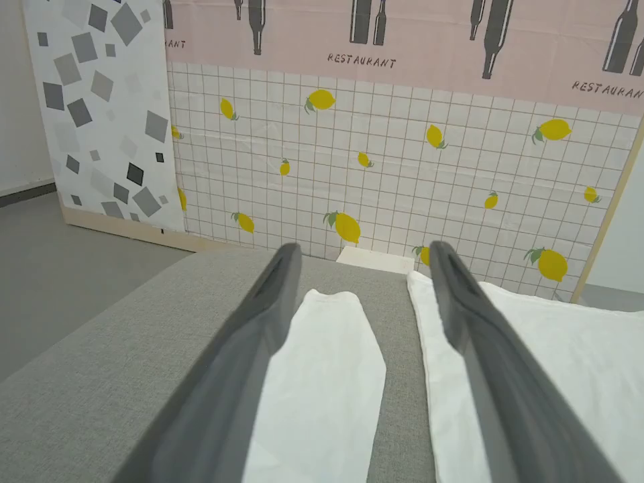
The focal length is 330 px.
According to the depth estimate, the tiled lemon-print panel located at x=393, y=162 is 89.9cm from the camera.
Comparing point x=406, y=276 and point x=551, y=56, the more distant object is point x=551, y=56.
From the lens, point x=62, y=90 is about 112.0cm away.
